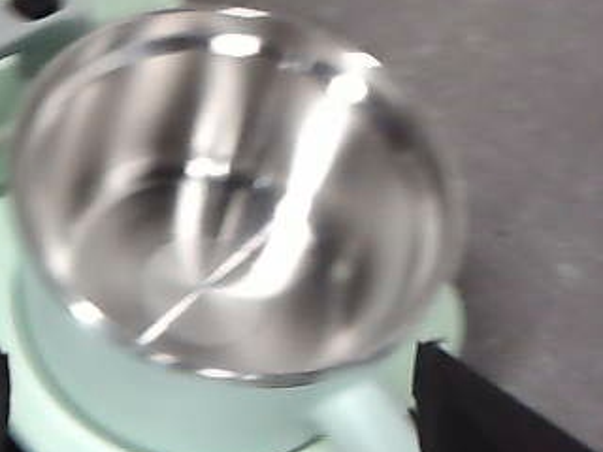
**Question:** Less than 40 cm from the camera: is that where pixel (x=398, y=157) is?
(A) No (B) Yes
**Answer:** (B)

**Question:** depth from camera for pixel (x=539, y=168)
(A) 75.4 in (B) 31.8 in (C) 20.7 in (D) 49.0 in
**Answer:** (C)

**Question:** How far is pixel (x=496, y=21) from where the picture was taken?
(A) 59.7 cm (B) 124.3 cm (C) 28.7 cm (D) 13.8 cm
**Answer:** (A)

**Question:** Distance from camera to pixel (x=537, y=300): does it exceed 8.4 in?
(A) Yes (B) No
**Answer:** (A)

